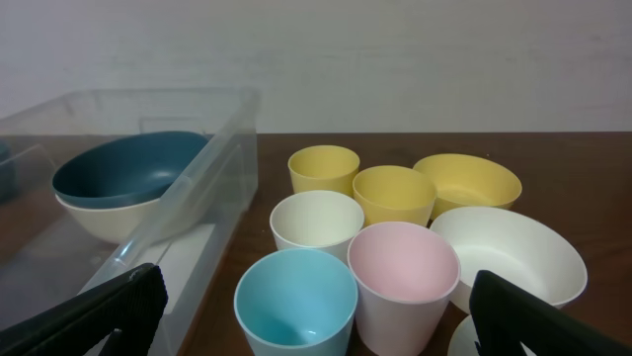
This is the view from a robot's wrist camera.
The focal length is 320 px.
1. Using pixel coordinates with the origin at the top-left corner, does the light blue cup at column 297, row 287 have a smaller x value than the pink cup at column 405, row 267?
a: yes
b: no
a
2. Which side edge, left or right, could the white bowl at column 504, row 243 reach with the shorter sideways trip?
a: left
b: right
b
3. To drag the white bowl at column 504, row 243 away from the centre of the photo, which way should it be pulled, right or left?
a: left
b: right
b
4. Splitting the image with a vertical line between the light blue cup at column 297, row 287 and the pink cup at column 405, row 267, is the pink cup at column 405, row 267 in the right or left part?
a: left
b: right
b
